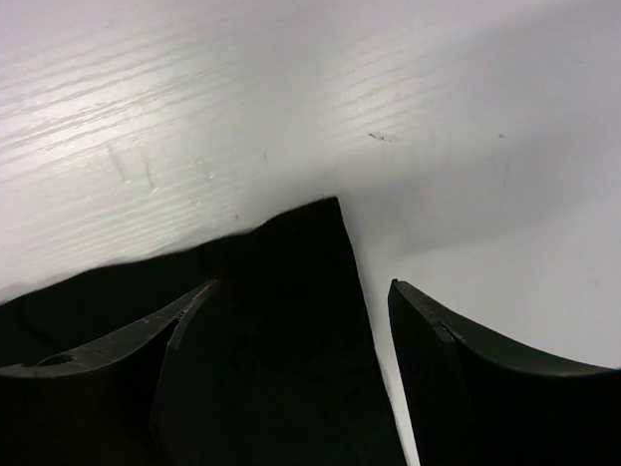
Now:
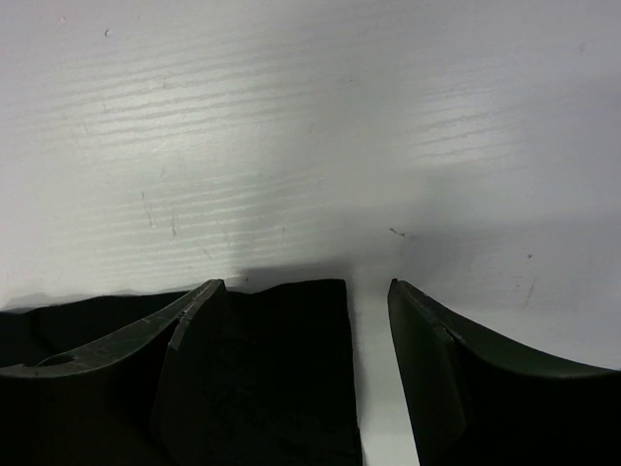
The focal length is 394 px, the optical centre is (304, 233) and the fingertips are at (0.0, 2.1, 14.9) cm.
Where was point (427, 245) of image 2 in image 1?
[408, 145]
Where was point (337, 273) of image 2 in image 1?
[328, 190]
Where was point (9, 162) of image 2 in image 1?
out of view
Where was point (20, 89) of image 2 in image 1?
out of view
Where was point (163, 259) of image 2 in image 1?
[146, 215]
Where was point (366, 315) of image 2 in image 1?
[362, 227]
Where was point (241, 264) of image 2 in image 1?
[229, 202]
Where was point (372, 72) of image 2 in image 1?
out of view
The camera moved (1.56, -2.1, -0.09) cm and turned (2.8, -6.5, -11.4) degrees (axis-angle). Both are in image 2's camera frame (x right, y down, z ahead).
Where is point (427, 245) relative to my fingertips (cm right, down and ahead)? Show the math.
In image 1: (408, 145)
Lens distortion: small
Corrected for the turn = (408, 145) rotated by (-2.8, 6.5, 11.4) degrees = (470, 189)
Shift in y = 189 - 245 = -56 px
Pixels from centre = 189 - 233 = -44 px
Depth = (focal length · move down - pixels from centre · move ahead) / shift = (394 · (-2.1) - (-44) · (-0.09)) / (-56) = (-827.4 - 3.96) / (-56) = -831.36 / (-56) = 14.8 cm
Right of the camera = (x - centre x) · depth / focal length = (427 - 304) · 14.8 / 394 = 4.6 cm
Down from the camera = (y - centre y) · depth / focal length = (245 - 233) · 14.8 / 394 = 0.5 cm
From the fingertips = (right, down, depth) - fingertips = (4.6, 0.5, 14.8) - (0.0, 2.1, 14.9) = (4.6, -1.6, -0.1) cm
If I closed now, would that point be between the fingertips? maybe
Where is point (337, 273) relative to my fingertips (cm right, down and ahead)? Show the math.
In image 1: (328, 190)
Lens distortion: small
Corrected for the turn = (328, 190) rotated by (-2.8, 6.5, 11.4) degrees = (379, 219)
Shift in y = 219 - 273 = -54 px
Pixels from centre = 219 - 233 = -14 px
Depth = (focal length · move down - pixels from centre · move ahead) / shift = (394 · (-2.1) - (-14) · (-0.09)) / (-54) = (-827.4 - 1.26) / (-54) = -828.66 / (-54) = 15.3 cm
Right of the camera = (x - centre x) · depth / focal length = (337 - 304) · 15.3 / 394 = 1.3 cm
Down from the camera = (y - centre y) · depth / focal length = (273 - 233) · 15.3 / 394 = 1.6 cm
From the fingertips = (right, down, depth) - fingertips = (1.3, 1.6, 15.3) - (0.0, 2.1, 14.9) = (1.3, -0.5, 0.4) cm
If I closed now, would that point be between the fingertips? maybe
